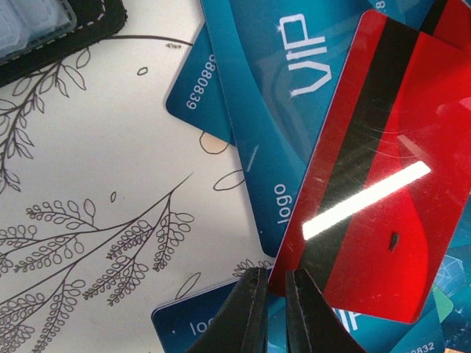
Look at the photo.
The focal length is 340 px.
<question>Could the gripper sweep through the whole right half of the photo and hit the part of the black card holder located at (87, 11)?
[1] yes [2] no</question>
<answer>[2] no</answer>
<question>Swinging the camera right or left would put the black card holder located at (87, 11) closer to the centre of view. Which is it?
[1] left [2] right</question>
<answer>[1] left</answer>
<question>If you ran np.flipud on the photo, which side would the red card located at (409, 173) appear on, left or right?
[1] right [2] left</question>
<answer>[1] right</answer>
